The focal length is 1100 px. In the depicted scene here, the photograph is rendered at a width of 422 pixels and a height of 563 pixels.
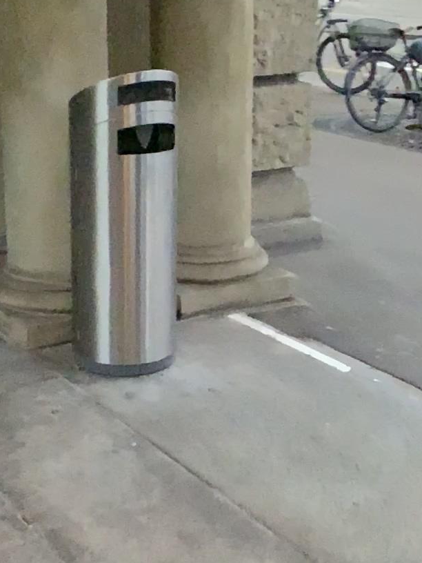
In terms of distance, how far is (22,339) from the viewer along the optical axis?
3.99 meters

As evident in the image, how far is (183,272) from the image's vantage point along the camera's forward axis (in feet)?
14.9

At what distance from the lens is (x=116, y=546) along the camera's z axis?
2.73m

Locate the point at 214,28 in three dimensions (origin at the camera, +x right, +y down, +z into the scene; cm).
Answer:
(1, -99, 426)

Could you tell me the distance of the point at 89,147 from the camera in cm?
358

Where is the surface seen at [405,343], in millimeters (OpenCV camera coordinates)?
(793, 254, 4556)

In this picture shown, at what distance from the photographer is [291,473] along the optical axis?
312cm

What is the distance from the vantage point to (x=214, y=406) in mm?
3546

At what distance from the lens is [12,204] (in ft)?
13.5

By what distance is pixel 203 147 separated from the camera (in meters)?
4.36

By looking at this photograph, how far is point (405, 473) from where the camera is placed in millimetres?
3133
